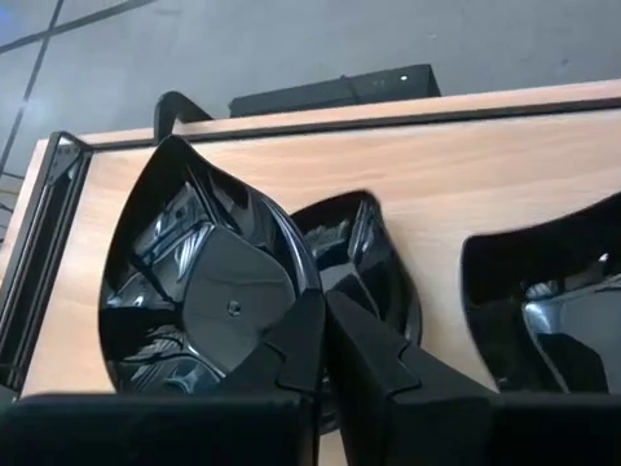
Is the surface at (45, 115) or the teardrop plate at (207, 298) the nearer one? the teardrop plate at (207, 298)
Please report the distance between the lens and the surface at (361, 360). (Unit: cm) 7.2 centimetres
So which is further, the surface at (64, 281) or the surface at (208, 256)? the surface at (64, 281)
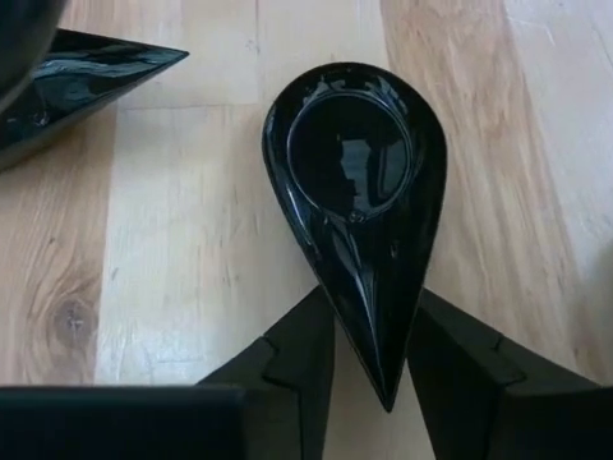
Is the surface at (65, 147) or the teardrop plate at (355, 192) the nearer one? the teardrop plate at (355, 192)
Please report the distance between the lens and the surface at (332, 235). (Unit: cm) 9.6 centimetres
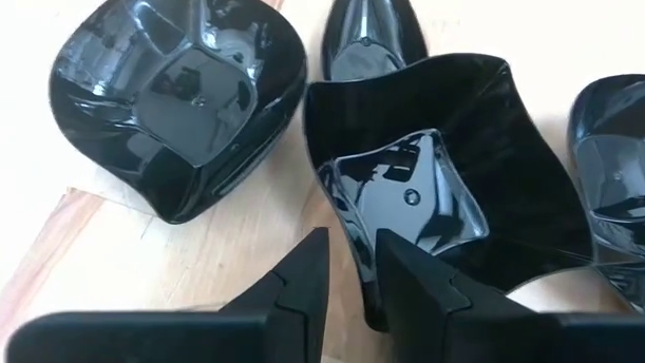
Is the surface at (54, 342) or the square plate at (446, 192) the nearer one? the surface at (54, 342)
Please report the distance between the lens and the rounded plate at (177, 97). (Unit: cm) 13.6 centimetres
